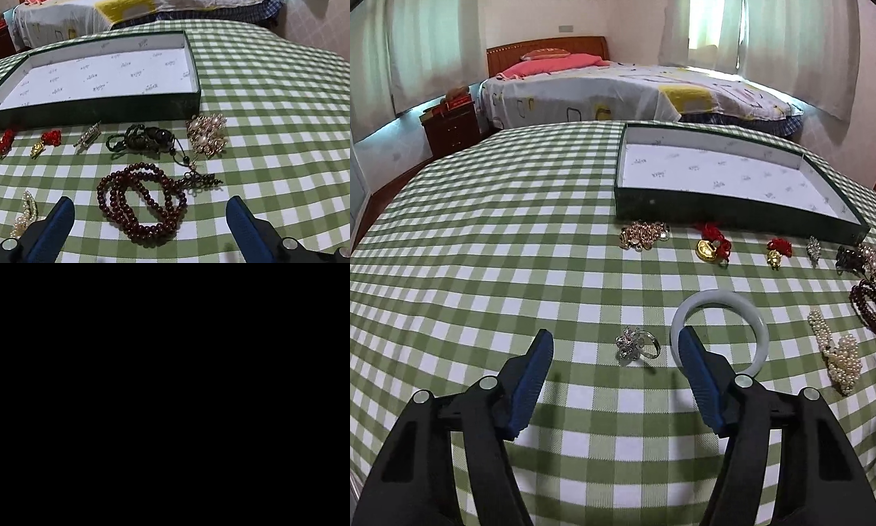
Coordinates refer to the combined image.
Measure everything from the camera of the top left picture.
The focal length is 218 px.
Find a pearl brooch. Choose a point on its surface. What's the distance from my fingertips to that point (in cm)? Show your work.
Where the fingertips would meet: pixel (152, 202), depth ≈ 12.9 cm
Pearl brooch: pixel (207, 133), depth ≈ 20.2 cm
Ahead = object depth − fingertip depth = 20.2 − 12.9 = 7.3 cm
Right of the fingertips ≈ 5.3 cm
Down from the fingertips ≈ -4.5 cm
Straight-line distance = √(ahead² + right² + down²) = √(7.3² + 5.3² + (-4.5)²) = 10.1 cm
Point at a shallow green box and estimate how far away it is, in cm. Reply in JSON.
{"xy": [87, 115], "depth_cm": 23.7}
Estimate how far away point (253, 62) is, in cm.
32.4
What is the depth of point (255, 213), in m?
0.15
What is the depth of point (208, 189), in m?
0.17
